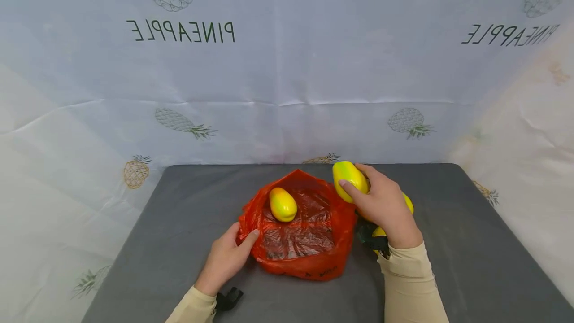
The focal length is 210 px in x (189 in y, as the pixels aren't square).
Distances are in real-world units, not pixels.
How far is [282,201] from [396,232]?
0.926 feet

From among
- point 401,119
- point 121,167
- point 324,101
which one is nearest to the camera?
point 324,101

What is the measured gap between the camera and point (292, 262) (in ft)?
1.376

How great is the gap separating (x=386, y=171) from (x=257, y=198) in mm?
423

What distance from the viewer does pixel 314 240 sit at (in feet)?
1.721

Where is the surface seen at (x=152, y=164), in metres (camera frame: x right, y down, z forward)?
(-0.447, 0.014, 0.683)

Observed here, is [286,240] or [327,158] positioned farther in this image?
[327,158]

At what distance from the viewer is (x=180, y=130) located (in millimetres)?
580

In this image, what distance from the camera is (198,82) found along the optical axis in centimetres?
45.1

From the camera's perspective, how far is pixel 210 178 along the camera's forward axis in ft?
2.227

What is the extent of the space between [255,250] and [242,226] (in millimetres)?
66

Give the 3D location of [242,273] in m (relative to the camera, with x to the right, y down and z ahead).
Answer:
(-0.104, 0.290, 0.479)

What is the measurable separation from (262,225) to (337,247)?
0.209 meters

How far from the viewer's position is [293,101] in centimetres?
49.1

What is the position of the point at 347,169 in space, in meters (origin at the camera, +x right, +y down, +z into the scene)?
(0.132, 0.021, 0.452)

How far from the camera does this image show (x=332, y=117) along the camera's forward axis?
553mm

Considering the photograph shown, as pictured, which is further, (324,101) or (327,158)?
(327,158)

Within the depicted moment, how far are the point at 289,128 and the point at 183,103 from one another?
0.272m

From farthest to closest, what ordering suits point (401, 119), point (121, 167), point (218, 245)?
point (121, 167), point (401, 119), point (218, 245)

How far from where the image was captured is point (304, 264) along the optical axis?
420 mm

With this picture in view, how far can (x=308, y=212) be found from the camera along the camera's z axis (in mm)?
578

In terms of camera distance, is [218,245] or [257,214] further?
[257,214]

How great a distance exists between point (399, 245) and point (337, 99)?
1.191 ft
